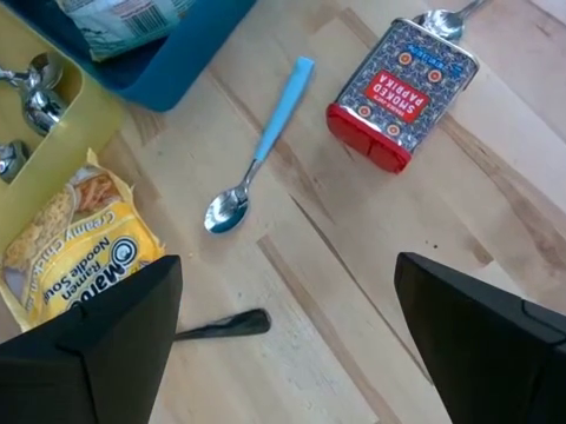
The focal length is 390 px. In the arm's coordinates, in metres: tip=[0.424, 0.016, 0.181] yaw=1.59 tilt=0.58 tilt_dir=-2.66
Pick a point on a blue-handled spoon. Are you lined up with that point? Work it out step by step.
Blue-handled spoon: at (224, 213)
Going straight down, the gripper lands at: (345, 270)
Gap right in the picture ≈ -0.088 m
Gap up in the picture ≈ 0.043 m
Picture right, in the arm's axes = (cos(yaw), sin(yaw)) = (cos(1.59), sin(1.59)) = (-0.019, 1.000)
Picture up, in the arm's axes = (-sin(yaw), cos(yaw)) = (-1.000, -0.019)
Move = gap right × picture right + gap up × picture up = -0.088 × (-0.019, 1.000) + 0.043 × (-1.000, -0.019) = (-0.041, -0.089) m
New position = tip + move = (0.424, 0.016) + (-0.041, -0.089) = (0.383, -0.073) m
Distance to move = √((-0.041)² + (-0.089)²) = 0.098 m
Lined up (within 0.02 m)? 0.098 ≥ 0.02, so no
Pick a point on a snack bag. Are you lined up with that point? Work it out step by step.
Snack bag: at (86, 243)
Going straight down, the gripper lands at: (345, 270)
Gap right in the picture ≈ -0.188 m
Gap up in the picture ≈ 0.020 m
Picture right, in the arm's axes = (cos(yaw), sin(yaw)) = (cos(1.59), sin(1.59)) = (-0.019, 1.000)
Picture up, in the arm's axes = (-sin(yaw), cos(yaw)) = (-1.000, -0.019)
Move = gap right × picture right + gap up × picture up = -0.188 × (-0.019, 1.000) + 0.020 × (-1.000, -0.019) = (-0.016, -0.188) m
New position = tip + move = (0.424, 0.016) + (-0.016, -0.188) = (0.408, -0.172) m
Distance to move = √((-0.016)² + (-0.188)²) = 0.189 m
Lined up (within 0.02 m)? 0.189 ≥ 0.02, so no
